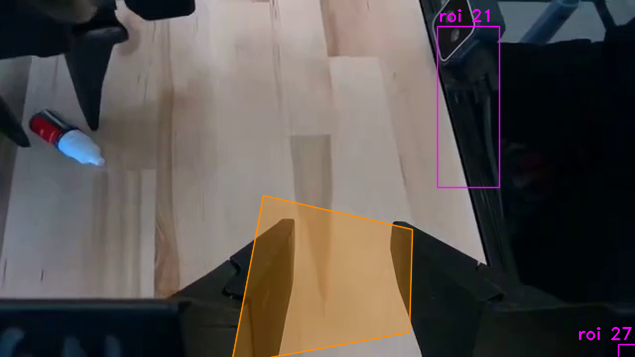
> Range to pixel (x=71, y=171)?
8.4 inches
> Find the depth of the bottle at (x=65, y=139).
8.2 inches
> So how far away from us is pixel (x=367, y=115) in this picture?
10.1 inches
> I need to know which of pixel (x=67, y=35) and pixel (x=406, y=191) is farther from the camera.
Pixel (x=406, y=191)
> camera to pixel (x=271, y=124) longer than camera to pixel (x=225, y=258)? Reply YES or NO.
YES
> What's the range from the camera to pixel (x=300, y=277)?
8.4 inches
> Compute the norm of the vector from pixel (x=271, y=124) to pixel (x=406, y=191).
4.5 inches
